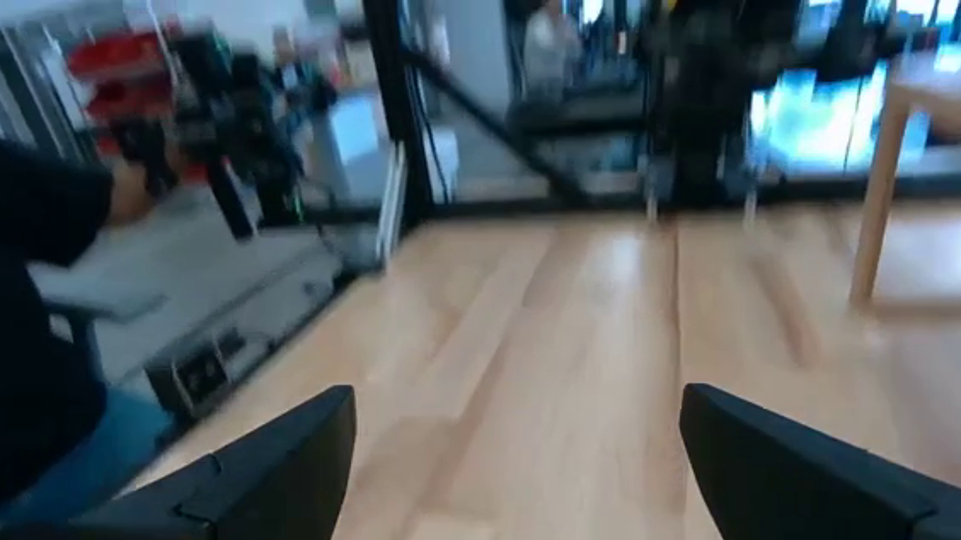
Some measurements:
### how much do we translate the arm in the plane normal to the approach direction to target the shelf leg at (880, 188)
Right by 26.9 centimetres, up by 0.1 centimetres.

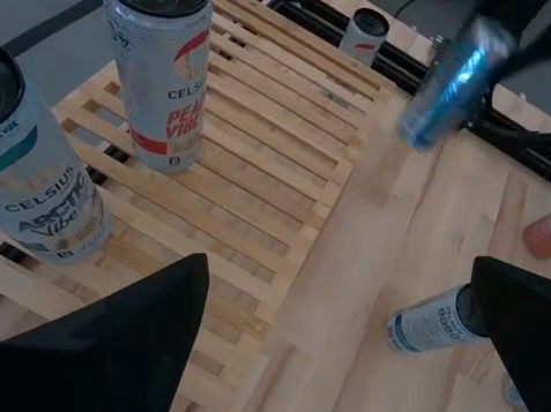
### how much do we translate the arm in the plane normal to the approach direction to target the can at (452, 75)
Right by 12.8 centimetres, up by 5.6 centimetres.

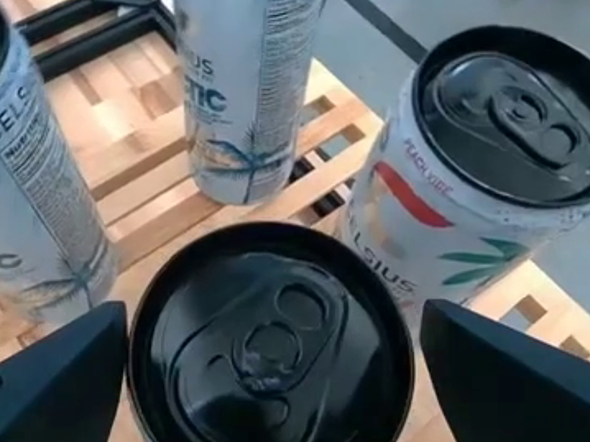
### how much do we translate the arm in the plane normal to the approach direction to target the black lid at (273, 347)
Left by 0.1 centimetres, down by 0.7 centimetres.

